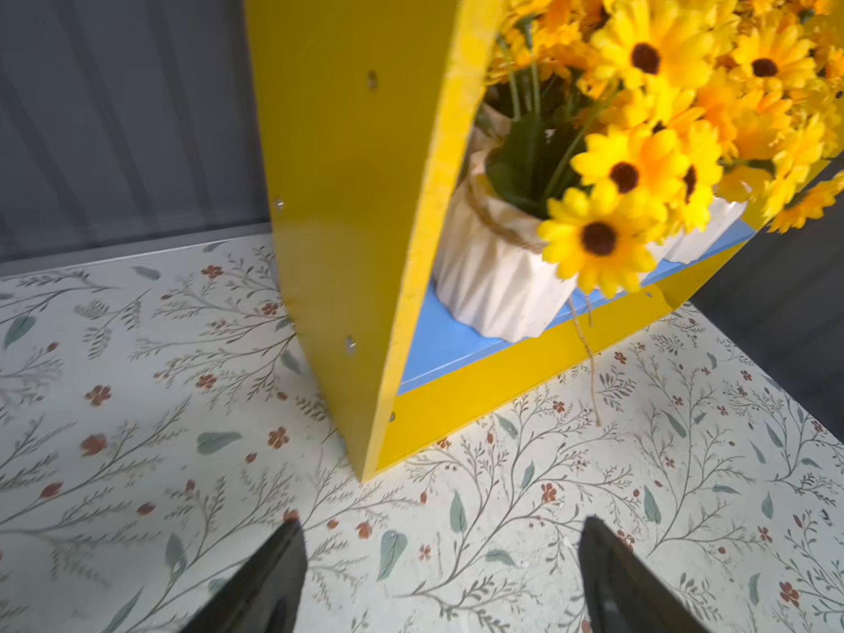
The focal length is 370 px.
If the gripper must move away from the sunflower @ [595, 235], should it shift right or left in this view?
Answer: left
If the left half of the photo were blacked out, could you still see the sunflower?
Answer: yes
